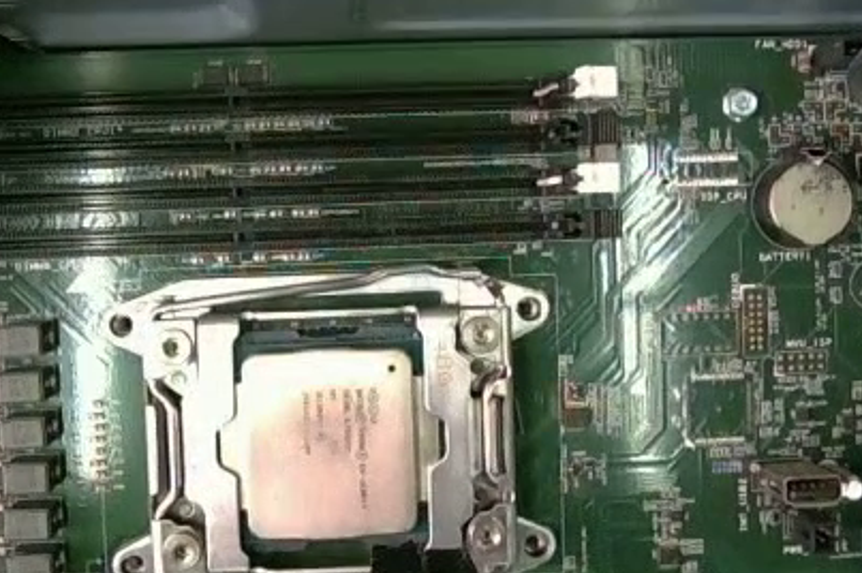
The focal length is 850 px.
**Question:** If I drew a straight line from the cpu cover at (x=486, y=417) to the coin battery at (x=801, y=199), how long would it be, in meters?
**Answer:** Around 0.089 m, point to point.

